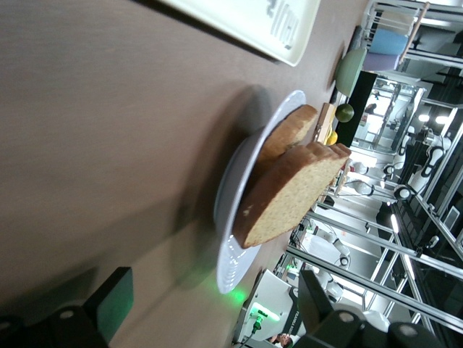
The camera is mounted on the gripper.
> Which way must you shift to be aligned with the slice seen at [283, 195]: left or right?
right
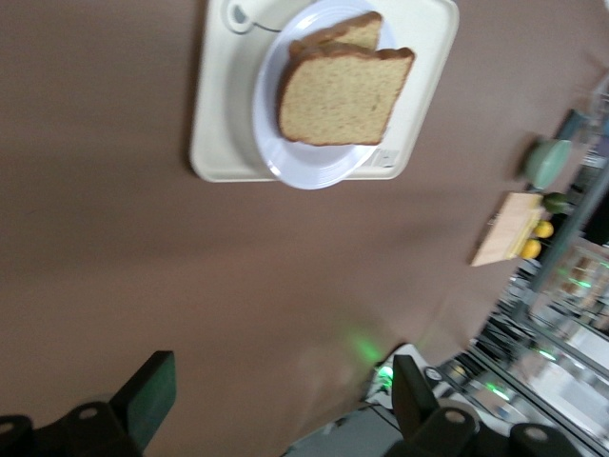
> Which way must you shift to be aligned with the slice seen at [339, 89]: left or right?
right
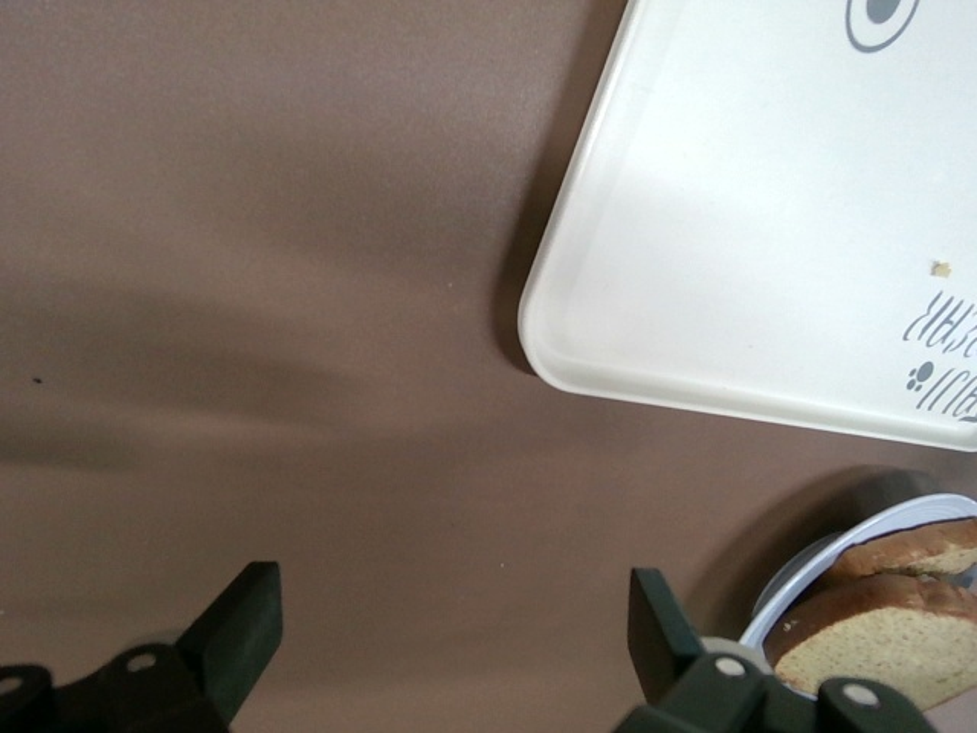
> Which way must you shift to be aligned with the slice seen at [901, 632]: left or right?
right
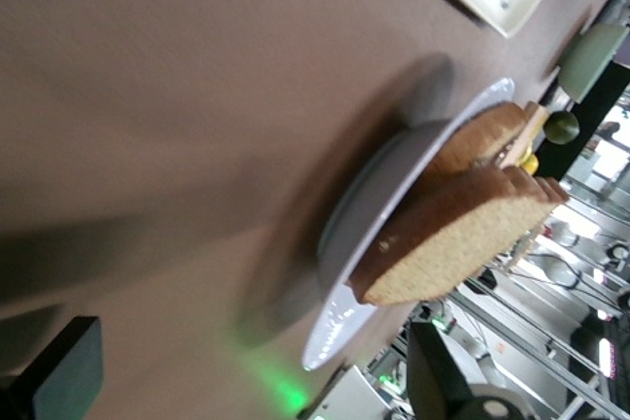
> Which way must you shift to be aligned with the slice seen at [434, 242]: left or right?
right
